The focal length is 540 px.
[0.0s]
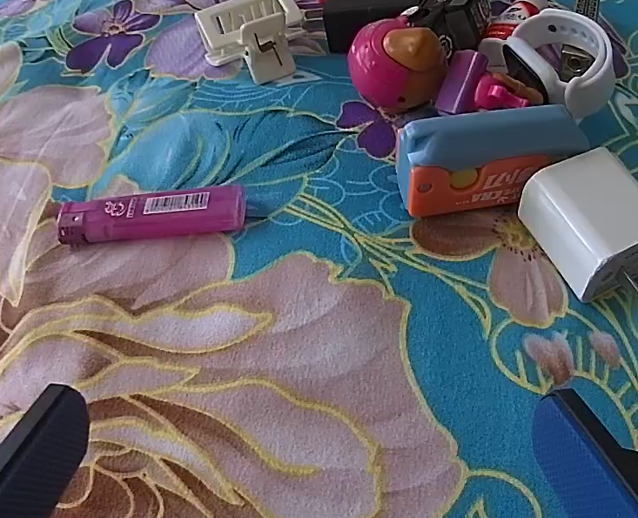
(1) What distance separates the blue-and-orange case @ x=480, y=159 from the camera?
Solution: Approximately 169 mm.
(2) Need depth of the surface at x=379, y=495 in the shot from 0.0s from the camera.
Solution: Approximately 139 mm.
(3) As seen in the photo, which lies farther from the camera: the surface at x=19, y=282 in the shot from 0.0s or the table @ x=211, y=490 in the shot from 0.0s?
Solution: The surface at x=19, y=282 in the shot from 0.0s.
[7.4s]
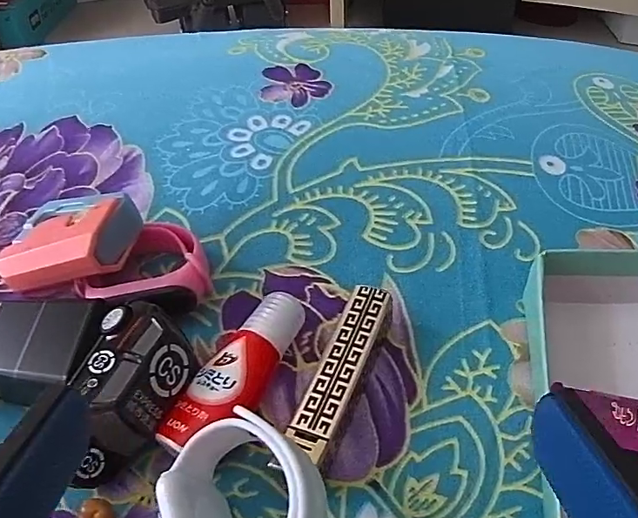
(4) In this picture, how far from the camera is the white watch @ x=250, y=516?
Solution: Approximately 165 mm.
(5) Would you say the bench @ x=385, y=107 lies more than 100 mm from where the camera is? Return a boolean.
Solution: True
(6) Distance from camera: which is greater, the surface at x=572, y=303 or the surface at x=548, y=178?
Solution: The surface at x=548, y=178.
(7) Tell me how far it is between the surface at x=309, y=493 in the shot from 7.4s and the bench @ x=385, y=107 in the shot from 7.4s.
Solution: Approximately 221 mm.
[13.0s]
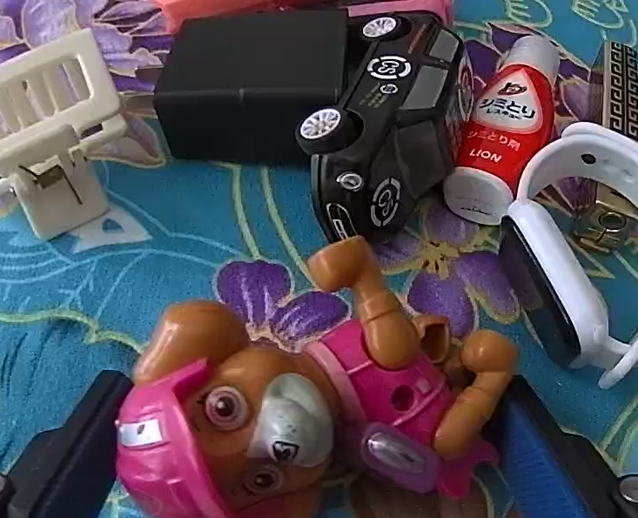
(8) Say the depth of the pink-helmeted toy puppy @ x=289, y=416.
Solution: Approximately 85 mm.
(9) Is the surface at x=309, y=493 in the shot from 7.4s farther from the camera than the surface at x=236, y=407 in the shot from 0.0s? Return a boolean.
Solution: False
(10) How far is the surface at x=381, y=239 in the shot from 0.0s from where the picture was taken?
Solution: Approximately 188 mm.
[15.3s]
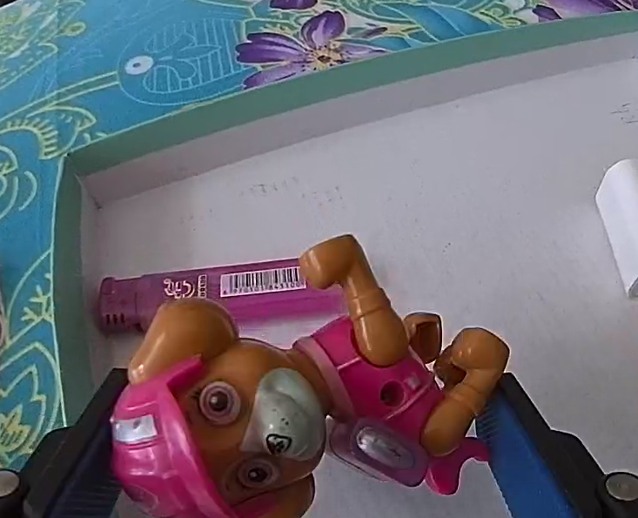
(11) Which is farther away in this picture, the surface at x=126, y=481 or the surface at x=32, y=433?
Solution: The surface at x=32, y=433.
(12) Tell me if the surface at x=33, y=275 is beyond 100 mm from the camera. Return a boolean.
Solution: True
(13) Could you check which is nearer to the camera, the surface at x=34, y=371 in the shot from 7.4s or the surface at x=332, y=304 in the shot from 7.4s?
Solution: The surface at x=34, y=371 in the shot from 7.4s.
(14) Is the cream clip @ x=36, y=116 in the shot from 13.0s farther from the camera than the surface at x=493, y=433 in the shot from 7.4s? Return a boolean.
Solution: False
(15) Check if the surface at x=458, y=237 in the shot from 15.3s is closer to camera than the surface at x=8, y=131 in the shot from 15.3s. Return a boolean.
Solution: True
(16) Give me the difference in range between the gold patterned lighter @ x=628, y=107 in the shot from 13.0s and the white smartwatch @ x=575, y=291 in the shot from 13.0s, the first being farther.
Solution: Approximately 44 mm.
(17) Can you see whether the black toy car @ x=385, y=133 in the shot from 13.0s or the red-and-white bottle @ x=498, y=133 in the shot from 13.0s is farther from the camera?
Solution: The red-and-white bottle.
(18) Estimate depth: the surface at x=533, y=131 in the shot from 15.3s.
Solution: Approximately 209 mm.
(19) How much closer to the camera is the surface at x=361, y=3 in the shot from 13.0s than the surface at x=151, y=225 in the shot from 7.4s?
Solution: 72 mm.
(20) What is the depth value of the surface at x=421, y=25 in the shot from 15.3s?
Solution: Approximately 257 mm.
